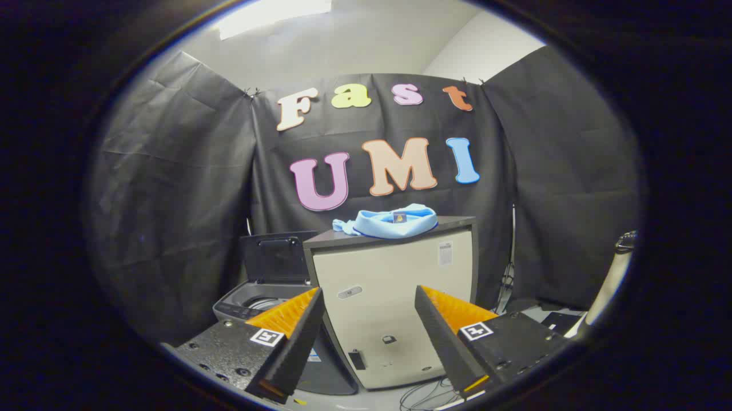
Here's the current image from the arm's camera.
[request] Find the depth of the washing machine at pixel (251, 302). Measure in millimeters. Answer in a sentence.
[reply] The washing machine at pixel (251, 302) has a depth from the camera of 544 millimeters.
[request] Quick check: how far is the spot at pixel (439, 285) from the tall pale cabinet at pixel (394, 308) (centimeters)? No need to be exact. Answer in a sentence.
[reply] The 3D distance between the spot at pixel (439, 285) and the tall pale cabinet at pixel (394, 308) comes to 12 centimeters.
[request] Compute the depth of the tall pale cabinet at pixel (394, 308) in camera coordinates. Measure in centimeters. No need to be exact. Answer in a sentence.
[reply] The tall pale cabinet at pixel (394, 308) lies at roughly 38 centimeters from the camera.
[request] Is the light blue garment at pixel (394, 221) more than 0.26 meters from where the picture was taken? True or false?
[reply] True
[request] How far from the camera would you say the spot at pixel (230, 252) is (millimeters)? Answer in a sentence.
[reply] The distance from the camera to the spot at pixel (230, 252) is 640 millimeters.
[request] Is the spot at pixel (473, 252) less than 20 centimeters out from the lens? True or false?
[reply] False
